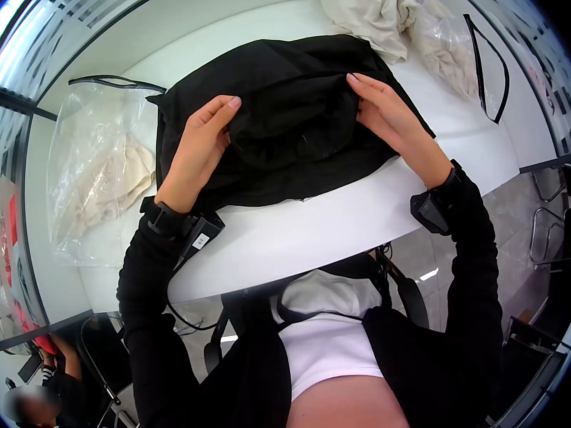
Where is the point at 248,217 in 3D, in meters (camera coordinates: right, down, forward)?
(-0.050, 0.005, 0.289)

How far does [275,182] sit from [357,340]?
0.230 meters

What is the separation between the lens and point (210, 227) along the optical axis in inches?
9.94

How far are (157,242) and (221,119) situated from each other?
16.2 centimetres

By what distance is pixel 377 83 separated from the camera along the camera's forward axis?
0.212 meters

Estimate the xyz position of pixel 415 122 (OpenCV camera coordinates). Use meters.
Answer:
(0.155, -0.105, 0.208)

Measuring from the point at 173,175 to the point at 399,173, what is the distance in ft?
0.956

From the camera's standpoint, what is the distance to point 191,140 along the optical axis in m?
0.212

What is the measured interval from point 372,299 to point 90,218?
1.806 ft

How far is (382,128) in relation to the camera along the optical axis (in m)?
0.245

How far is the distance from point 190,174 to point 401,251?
3.640 ft

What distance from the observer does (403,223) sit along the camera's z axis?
28.3 cm

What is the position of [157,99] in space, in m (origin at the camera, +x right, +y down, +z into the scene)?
(-0.194, -0.178, 0.263)

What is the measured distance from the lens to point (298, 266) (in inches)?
11.51

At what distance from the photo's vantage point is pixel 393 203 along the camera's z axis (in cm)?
28.2

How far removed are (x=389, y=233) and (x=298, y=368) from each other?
21.2cm

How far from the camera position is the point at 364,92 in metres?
0.205

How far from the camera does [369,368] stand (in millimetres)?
182
